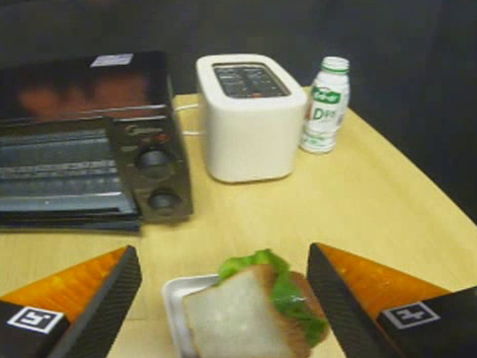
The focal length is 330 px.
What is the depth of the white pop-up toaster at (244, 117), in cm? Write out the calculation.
Real span ≈ 12.7 cm
Edge pixels: (203, 122), (306, 111)
Span in pixels = sqrt((306 - 203)^2 + (122 - 111)^2) = 104 px
Distance from the camera = focal length * real span / span in pixels = 330 * 12.7 / 104 = 40.3 cm
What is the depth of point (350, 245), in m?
0.366
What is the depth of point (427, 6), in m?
0.664
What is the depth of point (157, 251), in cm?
36.0
